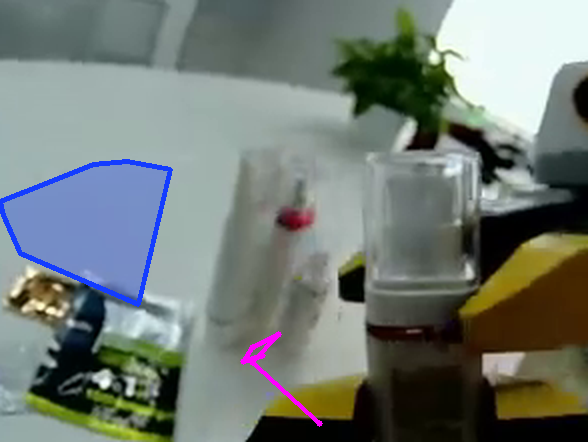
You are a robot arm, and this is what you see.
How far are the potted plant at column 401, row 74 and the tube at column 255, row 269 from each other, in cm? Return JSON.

{"value_cm": 85.8}

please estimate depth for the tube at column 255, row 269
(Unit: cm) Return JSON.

{"value_cm": 33.5}

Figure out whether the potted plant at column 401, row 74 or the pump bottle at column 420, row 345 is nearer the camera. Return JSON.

{"value": "pump bottle"}

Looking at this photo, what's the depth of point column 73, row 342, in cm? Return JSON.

{"value_cm": 31.0}

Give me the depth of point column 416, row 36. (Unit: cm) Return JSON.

{"value_cm": 104.4}

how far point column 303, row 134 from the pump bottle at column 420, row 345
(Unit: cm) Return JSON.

{"value_cm": 98.4}

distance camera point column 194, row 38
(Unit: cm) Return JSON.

{"value_cm": 334.4}

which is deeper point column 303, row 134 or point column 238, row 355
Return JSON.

{"value": "point column 303, row 134"}

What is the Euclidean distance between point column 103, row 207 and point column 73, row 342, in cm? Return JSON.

{"value_cm": 22.4}

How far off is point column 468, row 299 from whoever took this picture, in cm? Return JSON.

{"value_cm": 8.6}

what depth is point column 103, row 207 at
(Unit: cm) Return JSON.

{"value_cm": 49.6}

